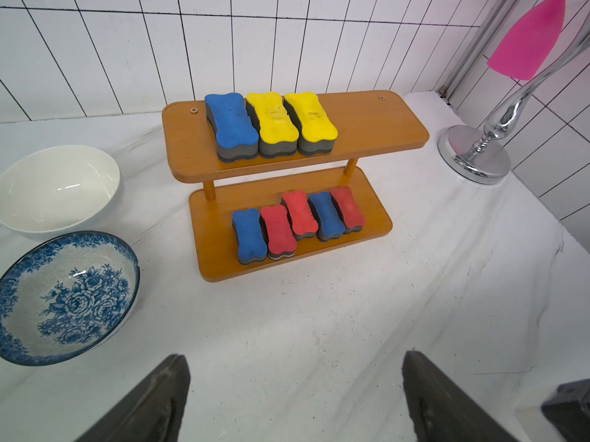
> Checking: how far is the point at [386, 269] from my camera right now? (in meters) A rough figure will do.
About 0.37 m
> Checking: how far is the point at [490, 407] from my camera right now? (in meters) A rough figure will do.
About 0.30 m
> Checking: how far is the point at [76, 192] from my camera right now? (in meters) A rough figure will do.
About 0.32 m
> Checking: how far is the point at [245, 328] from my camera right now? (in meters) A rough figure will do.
About 0.29 m
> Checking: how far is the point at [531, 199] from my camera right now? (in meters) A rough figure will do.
About 0.51 m
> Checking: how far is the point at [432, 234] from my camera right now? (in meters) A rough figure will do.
About 0.42 m
